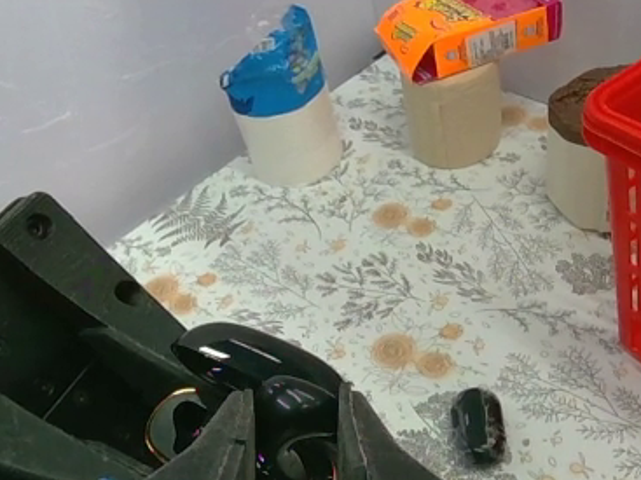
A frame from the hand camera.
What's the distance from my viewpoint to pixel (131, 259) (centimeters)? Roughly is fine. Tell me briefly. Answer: From the lens, pixel (131, 259) is about 80 cm away.
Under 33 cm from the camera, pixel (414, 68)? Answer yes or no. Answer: no
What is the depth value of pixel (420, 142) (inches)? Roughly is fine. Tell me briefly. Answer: In this image, the depth of pixel (420, 142) is roughly 31 in.
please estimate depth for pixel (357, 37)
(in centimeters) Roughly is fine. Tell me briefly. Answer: Looking through the camera, pixel (357, 37) is about 102 cm away.
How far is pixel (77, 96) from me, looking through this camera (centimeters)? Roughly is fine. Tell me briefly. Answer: The camera is separated from pixel (77, 96) by 78 cm.
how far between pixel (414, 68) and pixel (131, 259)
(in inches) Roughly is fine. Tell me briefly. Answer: The distance of pixel (414, 68) from pixel (131, 259) is about 15 in.
